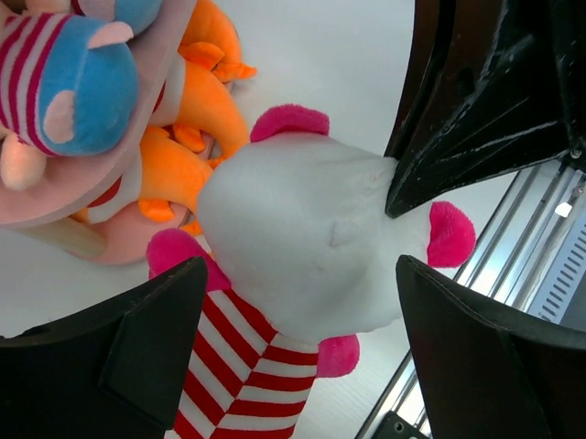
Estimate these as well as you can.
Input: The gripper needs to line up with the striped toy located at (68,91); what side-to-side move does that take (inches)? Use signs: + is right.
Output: -5
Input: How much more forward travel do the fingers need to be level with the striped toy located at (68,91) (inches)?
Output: 4
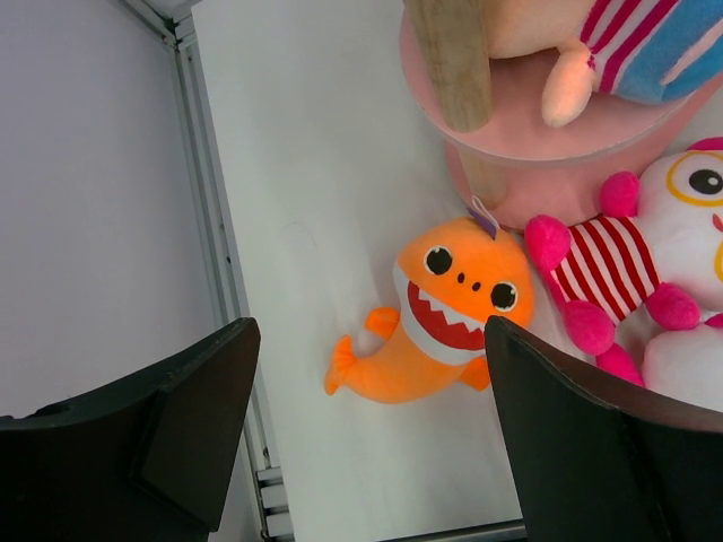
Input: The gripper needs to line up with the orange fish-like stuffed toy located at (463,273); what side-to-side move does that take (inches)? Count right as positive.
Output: 3
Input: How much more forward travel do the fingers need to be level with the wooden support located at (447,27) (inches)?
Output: 4
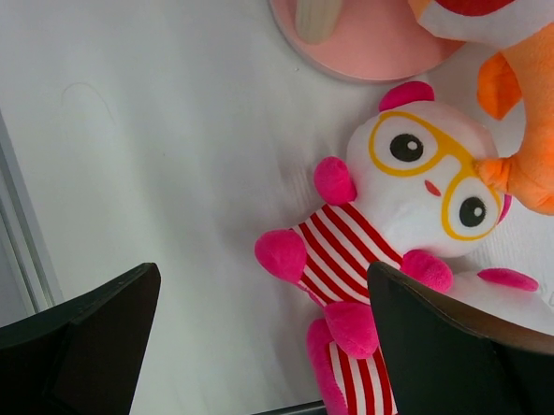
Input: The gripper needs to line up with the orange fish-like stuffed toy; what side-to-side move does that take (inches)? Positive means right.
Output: 5
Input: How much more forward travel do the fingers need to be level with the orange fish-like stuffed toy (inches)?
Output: 5
